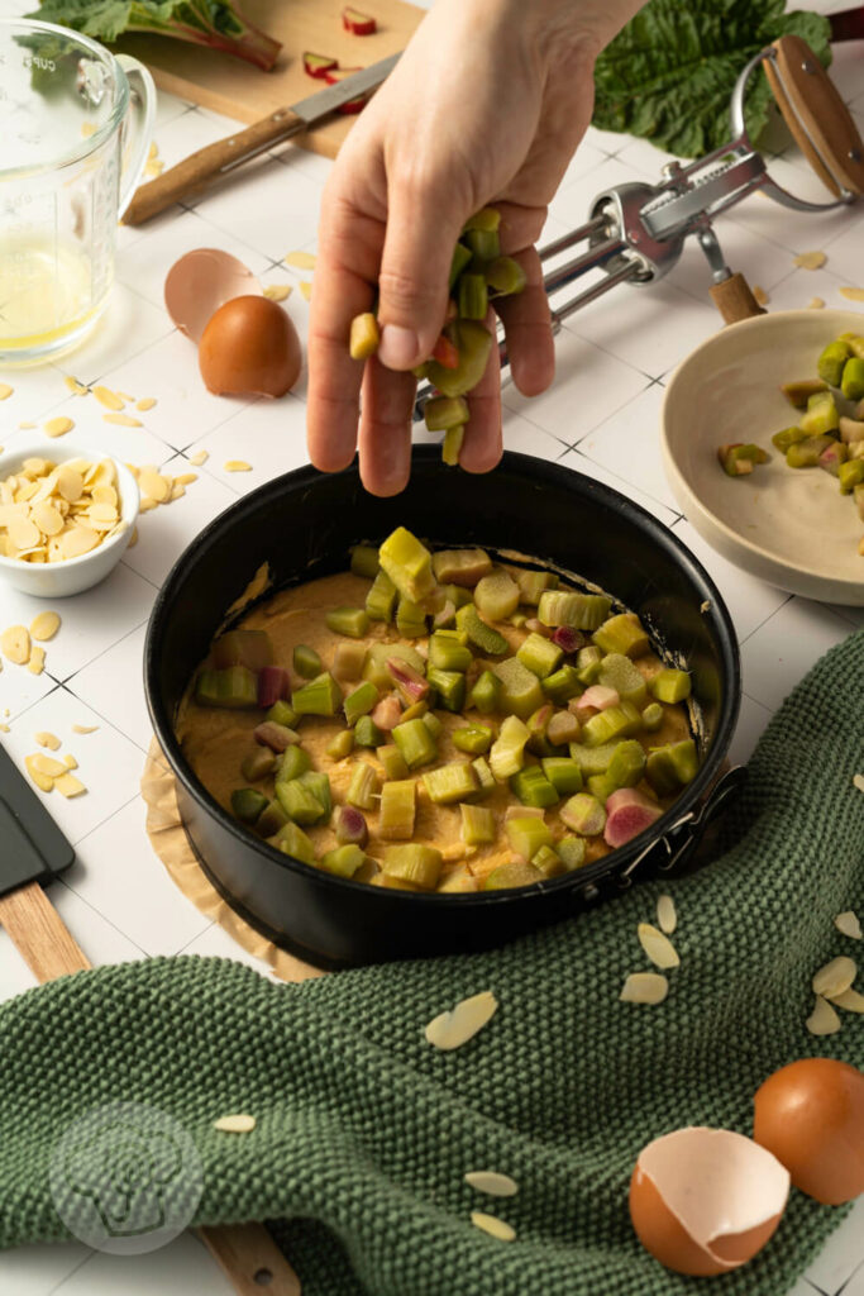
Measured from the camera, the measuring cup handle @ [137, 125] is thirty-three inches away.
